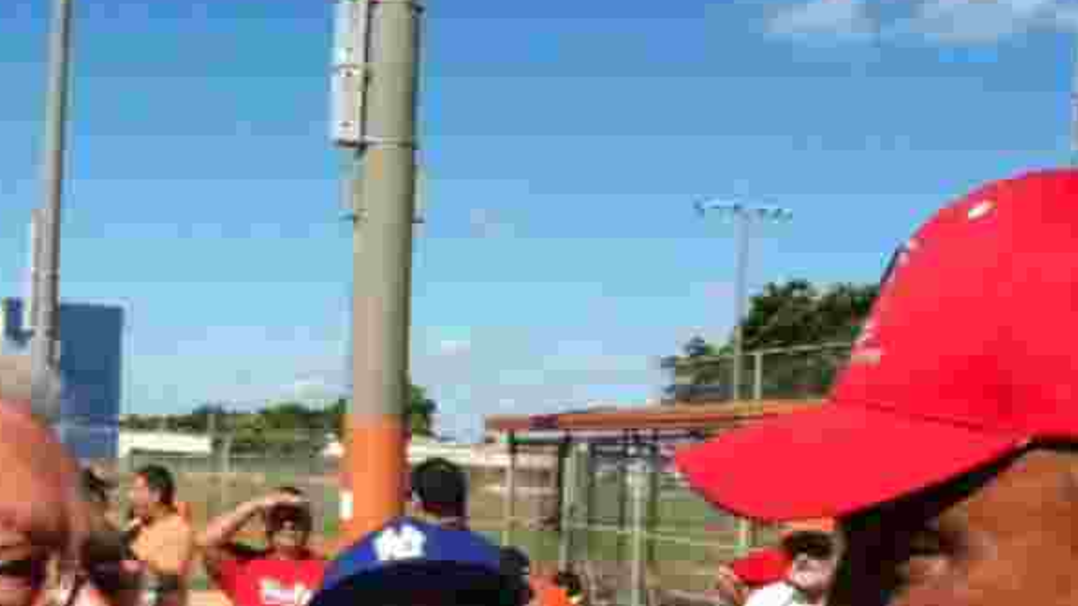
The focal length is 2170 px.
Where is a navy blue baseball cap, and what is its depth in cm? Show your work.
Position in the image: (414, 586)
Edge pixels: (310, 603), (518, 579)
Apparent size = sqrt((518 - 310)**2 + (603 - 579)**2) = 209 px
Physical size ~ 17.2 cm
Depth = focal length * physical size / apparent size = 2170 * 17.2 / 209 = 178.6 cm
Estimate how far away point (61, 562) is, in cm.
138.0
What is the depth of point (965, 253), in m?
1.19
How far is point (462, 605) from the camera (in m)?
1.79
